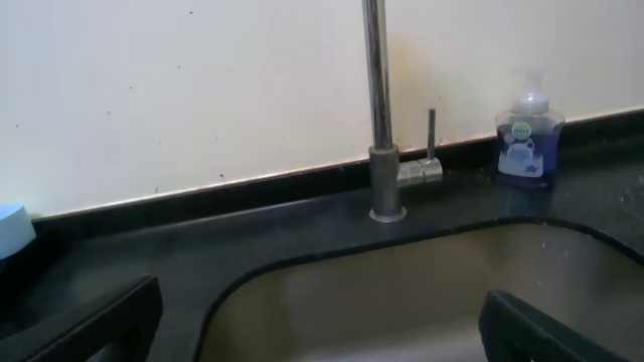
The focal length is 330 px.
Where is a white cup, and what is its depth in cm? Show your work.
Position in the image: (16, 227)
Edge pixels: (18, 203), (18, 250)
Apparent span = 250 - 203 = 47 px
Physical span ~ 6.8 cm
Depth = focal length * physical span / apparent span = 330 * 6.8 / 47 = 47.7 cm
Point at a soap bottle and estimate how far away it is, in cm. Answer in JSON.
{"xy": [530, 124], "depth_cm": 45.8}
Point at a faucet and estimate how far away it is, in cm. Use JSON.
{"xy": [394, 175], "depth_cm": 42.6}
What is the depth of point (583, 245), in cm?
37.8
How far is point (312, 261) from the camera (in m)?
0.397
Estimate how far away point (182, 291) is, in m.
0.376
